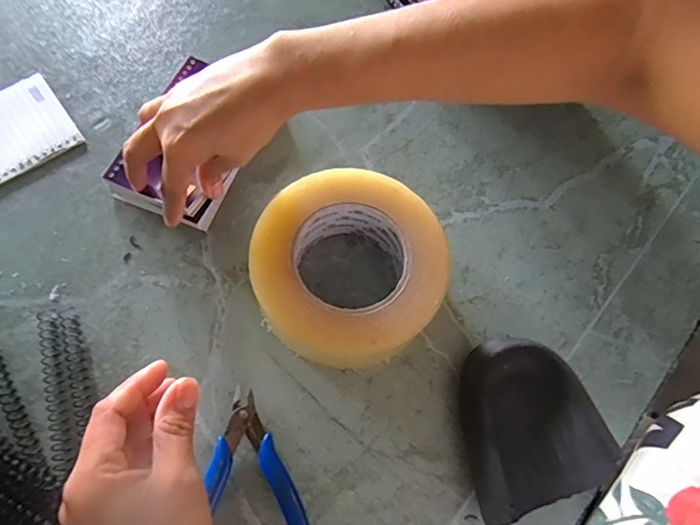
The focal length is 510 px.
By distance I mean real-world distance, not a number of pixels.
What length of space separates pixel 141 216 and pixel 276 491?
22.4 cm

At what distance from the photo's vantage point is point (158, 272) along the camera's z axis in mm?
378

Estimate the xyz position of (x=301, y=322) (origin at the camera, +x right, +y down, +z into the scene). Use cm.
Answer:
(-3.0, 3.8, 32.2)

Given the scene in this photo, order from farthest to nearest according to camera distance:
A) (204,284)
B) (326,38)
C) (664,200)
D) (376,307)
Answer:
(664,200), (204,284), (376,307), (326,38)

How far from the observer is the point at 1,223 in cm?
38.4

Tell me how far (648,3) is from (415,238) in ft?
0.58

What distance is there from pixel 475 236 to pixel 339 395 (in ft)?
0.54

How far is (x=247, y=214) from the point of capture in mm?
398

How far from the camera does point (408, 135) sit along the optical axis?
435 mm

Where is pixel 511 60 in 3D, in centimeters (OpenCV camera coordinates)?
(8.8, -10.9, 27.7)

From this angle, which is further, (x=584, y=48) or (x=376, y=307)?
(x=376, y=307)

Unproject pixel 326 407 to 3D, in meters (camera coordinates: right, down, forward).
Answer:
(-0.016, 0.100, 0.351)

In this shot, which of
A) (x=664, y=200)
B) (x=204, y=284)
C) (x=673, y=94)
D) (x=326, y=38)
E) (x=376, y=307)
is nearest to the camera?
(x=673, y=94)

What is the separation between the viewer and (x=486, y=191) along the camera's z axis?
0.42 metres

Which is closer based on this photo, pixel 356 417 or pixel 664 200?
pixel 356 417

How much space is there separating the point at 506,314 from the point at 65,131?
37.9 cm

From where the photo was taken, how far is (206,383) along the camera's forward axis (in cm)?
35.2

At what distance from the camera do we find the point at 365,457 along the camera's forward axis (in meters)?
0.34

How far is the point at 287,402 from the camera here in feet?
1.15

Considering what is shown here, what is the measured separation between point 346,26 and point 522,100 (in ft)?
0.36

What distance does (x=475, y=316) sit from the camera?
383 mm

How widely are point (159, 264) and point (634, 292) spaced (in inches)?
14.42

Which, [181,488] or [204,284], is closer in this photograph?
[181,488]
